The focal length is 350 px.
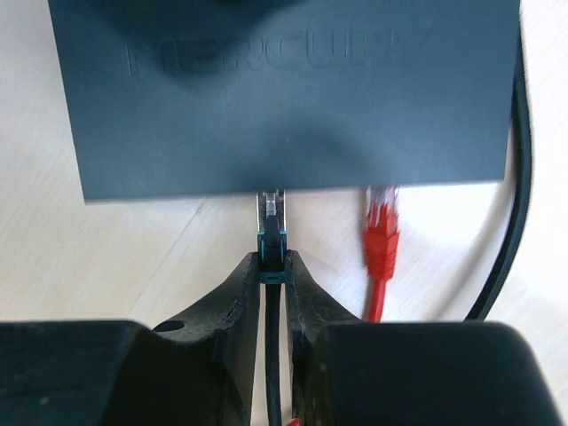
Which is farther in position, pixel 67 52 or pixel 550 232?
pixel 550 232

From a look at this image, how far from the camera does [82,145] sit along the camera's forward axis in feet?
0.40

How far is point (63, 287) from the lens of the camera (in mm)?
161

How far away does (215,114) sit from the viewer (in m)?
0.12

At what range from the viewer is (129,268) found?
0.524ft

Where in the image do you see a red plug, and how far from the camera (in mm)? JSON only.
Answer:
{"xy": [382, 235], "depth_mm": 154}

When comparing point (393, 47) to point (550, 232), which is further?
point (550, 232)

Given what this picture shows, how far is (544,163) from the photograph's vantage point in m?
0.15

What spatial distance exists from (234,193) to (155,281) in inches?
2.61

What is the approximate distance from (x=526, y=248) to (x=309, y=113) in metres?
0.12

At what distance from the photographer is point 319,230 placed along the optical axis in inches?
6.21

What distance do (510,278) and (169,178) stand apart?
160mm

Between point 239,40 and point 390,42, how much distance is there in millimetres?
51

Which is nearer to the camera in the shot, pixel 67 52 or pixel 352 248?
pixel 67 52

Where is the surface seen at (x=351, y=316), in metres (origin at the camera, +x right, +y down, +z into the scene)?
(0.015, 0.024, 0.083)

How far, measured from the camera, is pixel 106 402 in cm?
3.0

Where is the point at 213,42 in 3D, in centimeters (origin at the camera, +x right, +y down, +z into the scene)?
(-2.4, -5.8, 11.6)

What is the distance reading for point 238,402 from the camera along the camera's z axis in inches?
3.16
